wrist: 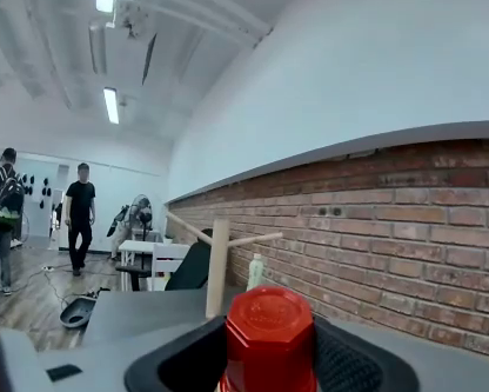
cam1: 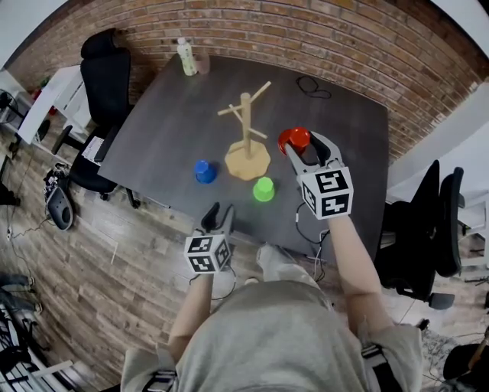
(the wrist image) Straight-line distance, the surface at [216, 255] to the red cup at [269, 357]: 0.15 meters.
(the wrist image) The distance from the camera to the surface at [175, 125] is 4.05 meters.
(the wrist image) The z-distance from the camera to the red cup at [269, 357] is 0.06 meters.
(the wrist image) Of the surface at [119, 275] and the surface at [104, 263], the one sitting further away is the surface at [104, 263].
